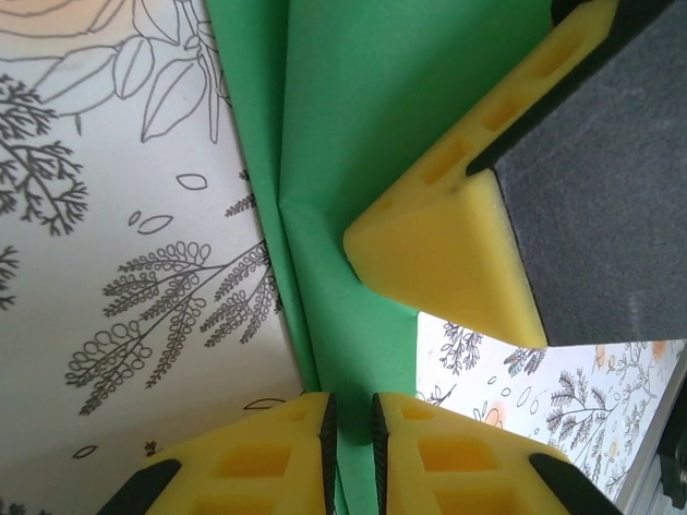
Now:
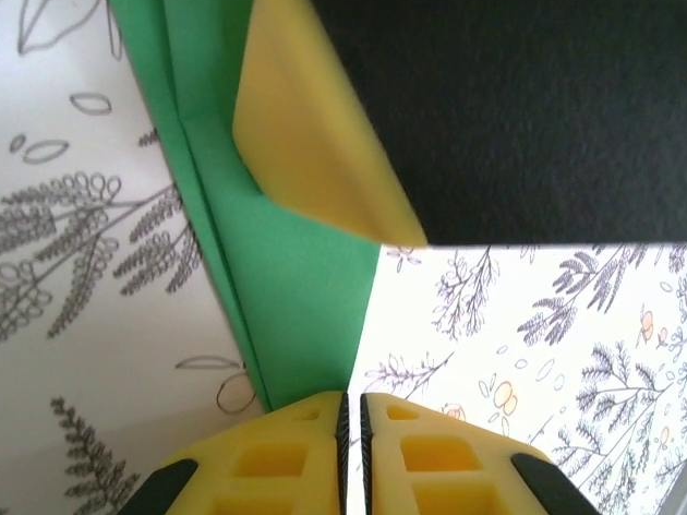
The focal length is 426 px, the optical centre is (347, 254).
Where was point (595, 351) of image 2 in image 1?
[562, 378]
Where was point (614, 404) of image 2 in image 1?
[575, 424]
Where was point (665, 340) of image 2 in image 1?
[613, 366]
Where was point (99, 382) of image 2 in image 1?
[184, 425]
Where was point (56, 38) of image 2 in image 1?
[169, 128]
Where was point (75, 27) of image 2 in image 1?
[184, 118]
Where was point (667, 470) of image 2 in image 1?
[614, 481]
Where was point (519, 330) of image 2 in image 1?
[505, 362]
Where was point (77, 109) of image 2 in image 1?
[182, 187]
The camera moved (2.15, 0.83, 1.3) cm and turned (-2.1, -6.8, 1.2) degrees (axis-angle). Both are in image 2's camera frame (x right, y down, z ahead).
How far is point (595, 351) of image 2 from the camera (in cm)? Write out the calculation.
In image 1: (562, 378)
Lens distortion: small
With the camera's turn undone = (562, 378) rotated by (2.1, 6.8, -1.2) degrees = (630, 364)
Shift in x = 630 − 595 = 35 px
Pixels from centre = 630 − 347 = 283 px
Depth = (focal length × move right − pixels from centre × move ahead) ÷ shift = (426 × 2.15 − 283 × 1.3) ÷ 35 = (915.9 − 367.9) ÷ 35 = 548 ÷ 35 = 15.7 cm
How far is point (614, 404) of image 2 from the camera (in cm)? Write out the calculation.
In image 1: (575, 424)
Lens distortion: small
With the camera's turn undone = (575, 424) rotated by (2.1, 6.8, -1.2) degrees = (645, 413)
Shift in x = 645 − 614 = 31 px
Pixels from centre = 645 − 347 = 298 px
Depth = (focal length × move right − pixels from centre × move ahead) ÷ shift = (426 × 2.15 − 298 × 1.3) ÷ 31 = (915.9 − 387.4) ÷ 31 = 528.5 ÷ 31 = 17.0 cm
